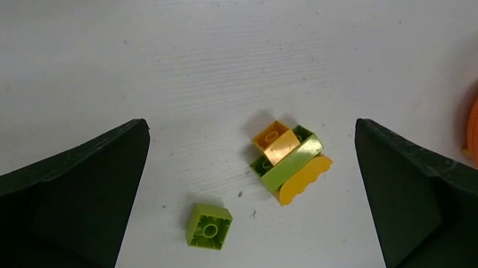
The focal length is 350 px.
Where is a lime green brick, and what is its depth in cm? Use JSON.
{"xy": [210, 222], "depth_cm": 30.5}
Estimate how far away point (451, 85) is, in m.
0.41
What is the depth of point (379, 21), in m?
0.36
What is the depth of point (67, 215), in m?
0.09
